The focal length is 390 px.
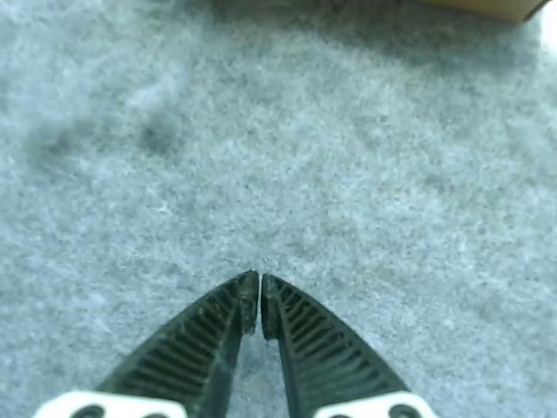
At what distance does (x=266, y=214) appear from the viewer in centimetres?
13.9

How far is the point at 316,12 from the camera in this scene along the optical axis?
149mm

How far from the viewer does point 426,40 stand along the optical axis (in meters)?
0.15

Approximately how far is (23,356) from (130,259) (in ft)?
0.15

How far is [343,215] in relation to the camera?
0.458 ft

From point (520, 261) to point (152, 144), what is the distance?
13.8 centimetres

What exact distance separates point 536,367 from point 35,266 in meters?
0.17

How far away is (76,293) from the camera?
0.13m

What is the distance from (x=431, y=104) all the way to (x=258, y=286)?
0.09 meters

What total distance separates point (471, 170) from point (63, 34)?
15.7 cm

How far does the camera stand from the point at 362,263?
138 millimetres

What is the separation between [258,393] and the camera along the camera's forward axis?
13.0cm

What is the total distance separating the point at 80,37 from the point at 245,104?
0.07 metres

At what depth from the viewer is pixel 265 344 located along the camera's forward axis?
13.2 cm

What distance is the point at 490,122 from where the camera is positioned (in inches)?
5.79

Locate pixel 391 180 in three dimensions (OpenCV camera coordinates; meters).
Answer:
(0.037, -0.010, 0.142)

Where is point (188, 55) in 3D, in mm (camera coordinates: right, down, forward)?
(-37, -57, 145)

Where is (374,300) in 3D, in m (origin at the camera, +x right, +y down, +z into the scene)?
(0.030, 0.031, 0.136)
